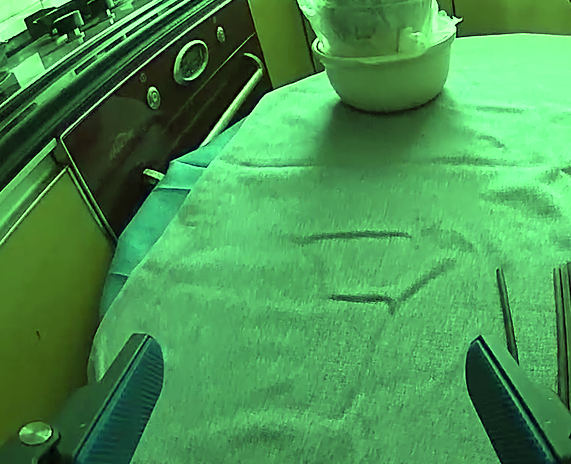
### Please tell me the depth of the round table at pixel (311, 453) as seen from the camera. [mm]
~253 millimetres

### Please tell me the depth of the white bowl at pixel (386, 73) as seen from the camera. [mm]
~482 millimetres

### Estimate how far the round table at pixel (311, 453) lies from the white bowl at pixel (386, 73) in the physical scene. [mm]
~397 millimetres

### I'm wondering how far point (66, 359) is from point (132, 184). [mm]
~218 millimetres

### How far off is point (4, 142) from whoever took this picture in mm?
~346 millimetres

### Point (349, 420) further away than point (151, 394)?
yep

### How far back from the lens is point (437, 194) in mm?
~399 millimetres

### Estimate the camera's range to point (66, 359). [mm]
~408 millimetres

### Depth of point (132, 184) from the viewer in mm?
~522 millimetres

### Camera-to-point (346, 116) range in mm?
~555 millimetres

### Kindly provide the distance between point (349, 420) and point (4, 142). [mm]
~357 millimetres

